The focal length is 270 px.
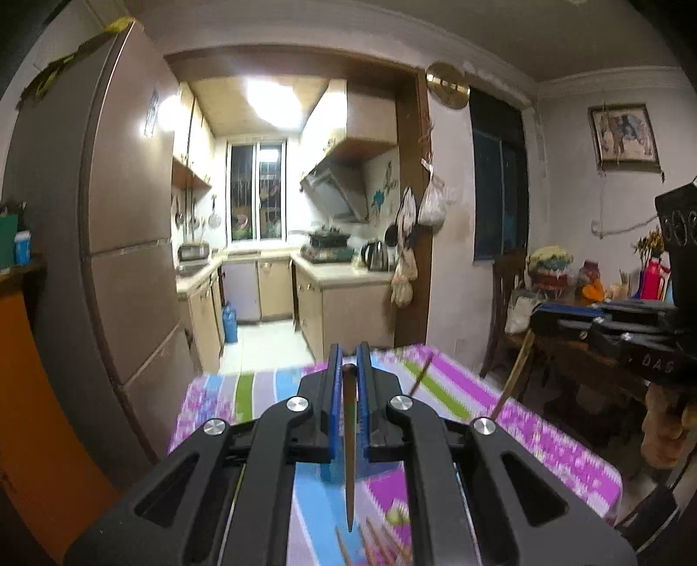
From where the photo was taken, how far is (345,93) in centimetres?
136.2

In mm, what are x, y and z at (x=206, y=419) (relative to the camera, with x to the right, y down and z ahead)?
(-321, 295, 486)

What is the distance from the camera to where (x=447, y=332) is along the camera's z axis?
1.635 meters

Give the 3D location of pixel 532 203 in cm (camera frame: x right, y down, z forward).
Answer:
(158.5, -74.0, 184.8)

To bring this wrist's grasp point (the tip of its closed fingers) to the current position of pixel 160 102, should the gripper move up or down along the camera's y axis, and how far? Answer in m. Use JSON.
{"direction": "up", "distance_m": 0.703}

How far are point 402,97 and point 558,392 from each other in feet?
7.611

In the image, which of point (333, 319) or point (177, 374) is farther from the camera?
point (333, 319)

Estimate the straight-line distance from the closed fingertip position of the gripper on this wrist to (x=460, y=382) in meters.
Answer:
0.621

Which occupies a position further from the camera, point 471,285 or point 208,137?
point 208,137

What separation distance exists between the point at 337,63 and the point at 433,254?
1.245 meters

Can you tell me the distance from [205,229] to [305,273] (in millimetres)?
1743

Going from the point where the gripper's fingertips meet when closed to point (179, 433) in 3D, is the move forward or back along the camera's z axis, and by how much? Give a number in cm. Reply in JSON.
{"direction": "forward", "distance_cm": 28.9}

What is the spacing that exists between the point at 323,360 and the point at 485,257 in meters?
1.314

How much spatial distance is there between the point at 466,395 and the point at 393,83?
1.760m

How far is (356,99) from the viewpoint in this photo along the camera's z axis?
139.0 centimetres

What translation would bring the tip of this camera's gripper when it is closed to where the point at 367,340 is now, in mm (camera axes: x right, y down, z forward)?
(120, 319, 1666)

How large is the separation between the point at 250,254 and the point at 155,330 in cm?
230.8

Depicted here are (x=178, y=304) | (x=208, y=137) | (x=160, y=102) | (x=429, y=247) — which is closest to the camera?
(x=160, y=102)

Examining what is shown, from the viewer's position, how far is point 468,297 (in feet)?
5.386

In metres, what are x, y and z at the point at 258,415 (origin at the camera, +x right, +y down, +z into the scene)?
(-0.201, 0.282, 0.521)

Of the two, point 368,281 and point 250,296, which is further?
point 250,296

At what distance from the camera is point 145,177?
63.4cm

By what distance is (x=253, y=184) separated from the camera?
10.166 feet

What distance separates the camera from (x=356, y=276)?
1.688 metres

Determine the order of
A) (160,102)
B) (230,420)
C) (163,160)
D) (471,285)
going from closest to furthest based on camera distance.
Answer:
1. (230,420)
2. (160,102)
3. (163,160)
4. (471,285)

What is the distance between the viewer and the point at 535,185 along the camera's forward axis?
5.869 ft

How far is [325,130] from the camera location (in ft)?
6.026
